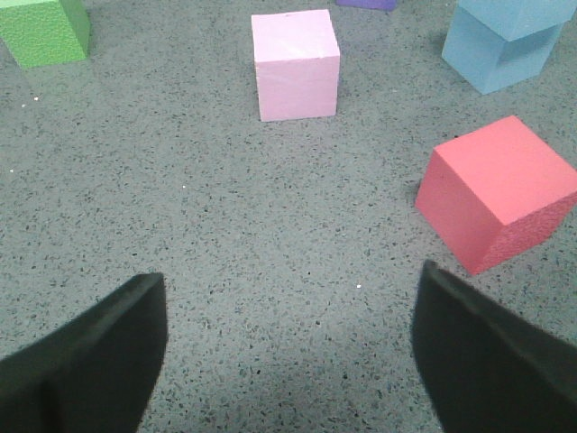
depth at point (109, 247):
29.6 centimetres
point (141, 409) vs point (284, 115) nearer camera:
Point (141, 409)
depth to point (495, 419):
7.8 centimetres
far object point (170, 87) vs point (12, 199):
Point (170, 87)
